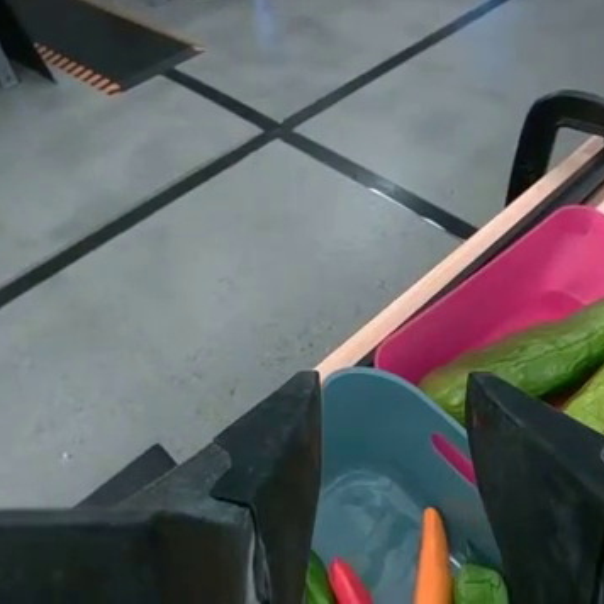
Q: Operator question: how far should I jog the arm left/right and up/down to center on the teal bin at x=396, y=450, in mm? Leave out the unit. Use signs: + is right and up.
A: (16, -107)
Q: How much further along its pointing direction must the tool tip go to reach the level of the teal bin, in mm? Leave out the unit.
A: 137
